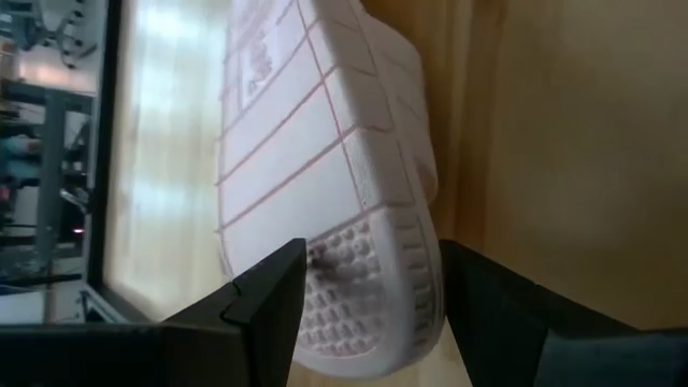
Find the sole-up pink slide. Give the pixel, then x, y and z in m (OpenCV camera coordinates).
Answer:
(313, 141), at (-0.011, -0.019, 0.117)

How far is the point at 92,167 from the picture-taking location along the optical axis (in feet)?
1.606

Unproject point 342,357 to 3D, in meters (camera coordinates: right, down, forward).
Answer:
(-0.001, 0.049, 0.105)

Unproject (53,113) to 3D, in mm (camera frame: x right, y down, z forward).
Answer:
(-2036, -577, 2388)

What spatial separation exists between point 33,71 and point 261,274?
5147 mm

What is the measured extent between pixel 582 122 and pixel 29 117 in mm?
3289

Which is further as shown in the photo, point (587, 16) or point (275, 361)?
point (587, 16)

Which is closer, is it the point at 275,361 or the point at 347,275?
the point at 275,361

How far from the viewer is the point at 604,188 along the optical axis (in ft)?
0.390

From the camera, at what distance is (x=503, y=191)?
14.1 cm

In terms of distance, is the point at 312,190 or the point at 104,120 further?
the point at 104,120

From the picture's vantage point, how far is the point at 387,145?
10.2 cm

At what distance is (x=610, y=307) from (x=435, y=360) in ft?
0.239

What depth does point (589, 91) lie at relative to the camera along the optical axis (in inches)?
4.85

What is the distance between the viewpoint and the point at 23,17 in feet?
11.945

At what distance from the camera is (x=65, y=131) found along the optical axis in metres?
2.458

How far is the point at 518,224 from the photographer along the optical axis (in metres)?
0.137

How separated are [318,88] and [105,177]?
498 millimetres
